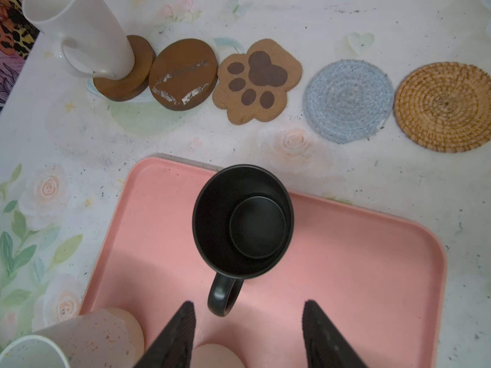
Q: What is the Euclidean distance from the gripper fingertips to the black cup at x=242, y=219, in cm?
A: 16
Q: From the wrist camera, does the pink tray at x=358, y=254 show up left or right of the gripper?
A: right
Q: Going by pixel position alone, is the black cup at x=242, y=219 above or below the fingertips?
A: above
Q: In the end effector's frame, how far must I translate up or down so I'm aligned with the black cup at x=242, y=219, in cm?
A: 5 down
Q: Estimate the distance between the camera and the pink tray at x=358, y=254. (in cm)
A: 22
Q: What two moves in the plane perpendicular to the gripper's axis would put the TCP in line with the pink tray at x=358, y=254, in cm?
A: 12 right, 7 down
